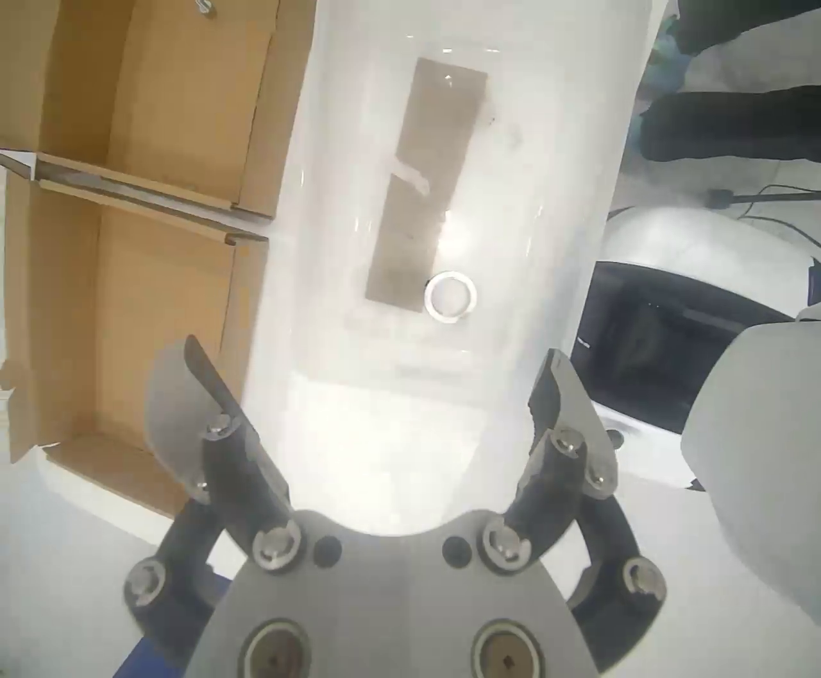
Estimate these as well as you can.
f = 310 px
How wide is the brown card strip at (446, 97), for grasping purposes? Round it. I'd put it at 6 centimeters.
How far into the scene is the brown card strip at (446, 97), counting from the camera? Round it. Around 26 centimeters.
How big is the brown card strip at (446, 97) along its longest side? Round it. Somewhere around 21 centimeters.
